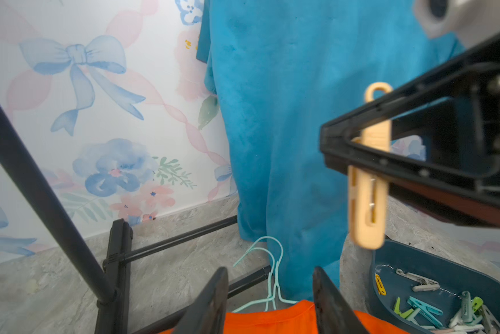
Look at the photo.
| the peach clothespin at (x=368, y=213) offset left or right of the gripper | Right by 4.6 centimeters. |
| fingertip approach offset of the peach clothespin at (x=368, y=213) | 0.9 centimeters. |
